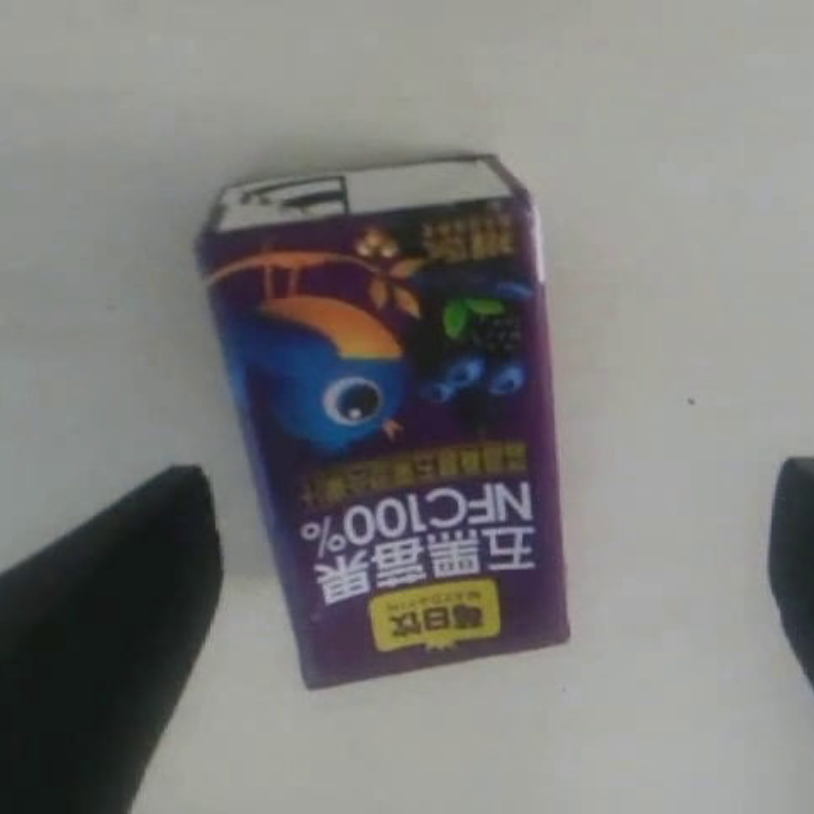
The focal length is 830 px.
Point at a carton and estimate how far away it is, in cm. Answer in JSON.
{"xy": [380, 440], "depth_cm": 12.7}
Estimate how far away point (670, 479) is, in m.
0.178
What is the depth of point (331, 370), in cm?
12.1
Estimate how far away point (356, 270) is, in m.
0.115
